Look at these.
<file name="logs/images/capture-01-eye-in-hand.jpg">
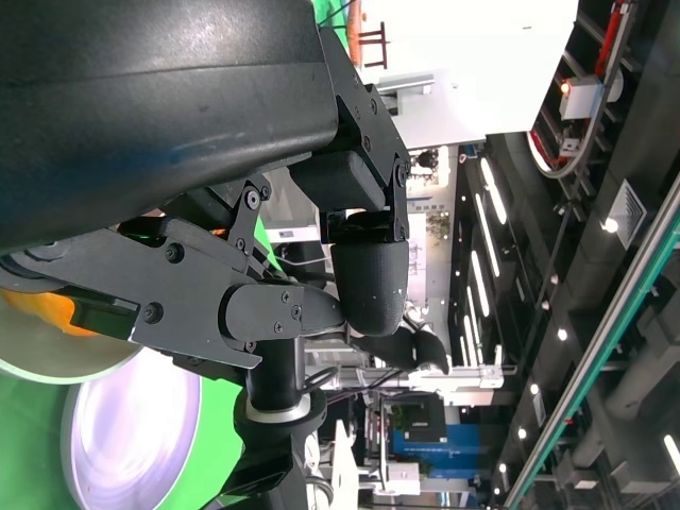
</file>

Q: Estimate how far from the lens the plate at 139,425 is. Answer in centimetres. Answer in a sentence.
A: The picture puts the plate at 139,425 at a depth of 42 cm.
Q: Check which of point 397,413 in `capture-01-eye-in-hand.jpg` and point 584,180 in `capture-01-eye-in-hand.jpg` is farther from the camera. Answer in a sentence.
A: As for point 397,413 in `capture-01-eye-in-hand.jpg` and point 584,180 in `capture-01-eye-in-hand.jpg`, the farther away is point 584,180 in `capture-01-eye-in-hand.jpg`.
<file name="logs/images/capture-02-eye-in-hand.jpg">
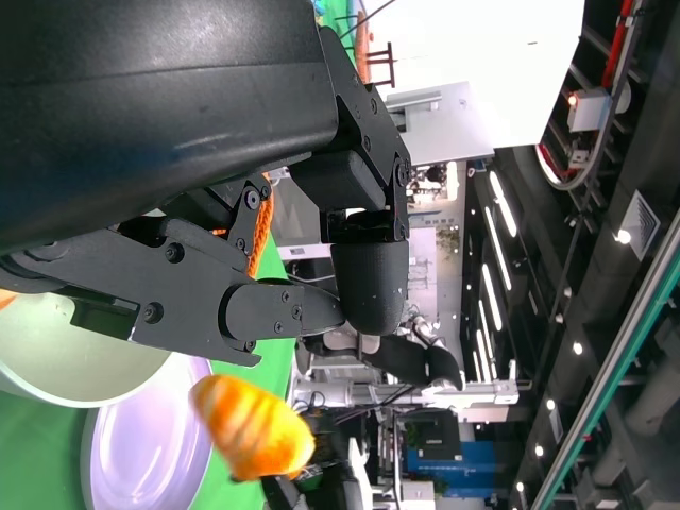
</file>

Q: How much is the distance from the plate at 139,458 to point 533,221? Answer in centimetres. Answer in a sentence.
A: distance from the plate at 139,458 to point 533,221 is roughly 614 cm
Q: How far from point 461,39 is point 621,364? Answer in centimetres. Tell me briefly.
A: The 3D distance between point 621,364 and point 461,39 comes to 369 cm.
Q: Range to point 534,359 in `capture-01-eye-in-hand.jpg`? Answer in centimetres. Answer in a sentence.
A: Along the camera's viewing axis, point 534,359 in `capture-01-eye-in-hand.jpg` is 599 cm out.
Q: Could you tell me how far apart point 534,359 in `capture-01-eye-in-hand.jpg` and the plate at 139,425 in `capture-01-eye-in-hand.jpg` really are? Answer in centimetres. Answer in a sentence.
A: In the real scene, point 534,359 in `capture-01-eye-in-hand.jpg` and the plate at 139,425 in `capture-01-eye-in-hand.jpg` are separated by 643 cm, point to point.
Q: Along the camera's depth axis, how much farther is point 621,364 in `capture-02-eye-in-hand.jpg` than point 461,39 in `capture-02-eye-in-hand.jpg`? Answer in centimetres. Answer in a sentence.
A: Measured from the camera, point 621,364 in `capture-02-eye-in-hand.jpg` sits behind point 461,39 in `capture-02-eye-in-hand.jpg` by 216 cm.
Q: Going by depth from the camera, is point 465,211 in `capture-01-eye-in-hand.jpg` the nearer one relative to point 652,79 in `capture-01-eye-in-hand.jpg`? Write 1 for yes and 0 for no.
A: 0
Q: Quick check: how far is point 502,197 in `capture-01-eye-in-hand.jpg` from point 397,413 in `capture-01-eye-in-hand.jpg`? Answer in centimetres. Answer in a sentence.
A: Between point 502,197 in `capture-01-eye-in-hand.jpg` and point 397,413 in `capture-01-eye-in-hand.jpg`, the distance is 396 cm.
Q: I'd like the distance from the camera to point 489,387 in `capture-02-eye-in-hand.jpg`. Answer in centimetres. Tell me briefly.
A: Point 489,387 in `capture-02-eye-in-hand.jpg` sits 254 cm from the camera.
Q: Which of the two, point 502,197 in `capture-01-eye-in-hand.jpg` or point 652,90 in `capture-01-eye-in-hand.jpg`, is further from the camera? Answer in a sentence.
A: Between point 652,90 in `capture-01-eye-in-hand.jpg` and point 502,197 in `capture-01-eye-in-hand.jpg`, the one that lies farther from the camera is point 502,197 in `capture-01-eye-in-hand.jpg`.
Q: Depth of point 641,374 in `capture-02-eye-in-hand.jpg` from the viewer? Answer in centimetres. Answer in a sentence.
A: In camera coordinates, point 641,374 in `capture-02-eye-in-hand.jpg` has a depth of 424 cm.
